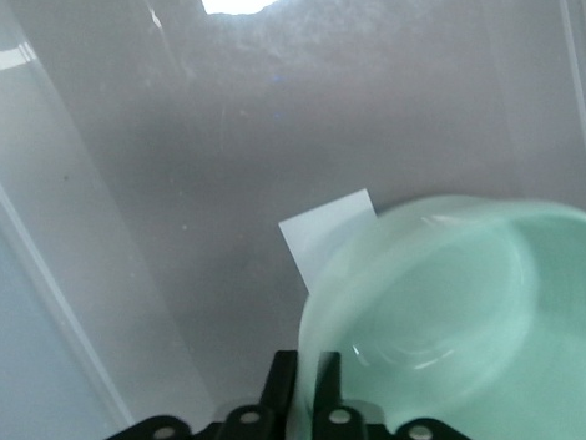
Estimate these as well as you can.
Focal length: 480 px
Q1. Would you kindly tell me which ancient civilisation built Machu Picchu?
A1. The Inca

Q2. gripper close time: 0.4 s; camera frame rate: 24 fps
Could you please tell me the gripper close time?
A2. The gripper close time is 0.4 s.

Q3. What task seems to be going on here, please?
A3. The gripper seems to be grasping or moving a round container by its rim.

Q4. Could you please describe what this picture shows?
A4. A black gripper is at the rim of a pale green, round, open container, with a small white square piece partly behind it on a shiny grey surface.

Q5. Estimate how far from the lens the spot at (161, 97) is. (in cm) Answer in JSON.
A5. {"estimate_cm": 17}

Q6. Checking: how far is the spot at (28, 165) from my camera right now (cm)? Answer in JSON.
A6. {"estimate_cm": 18}

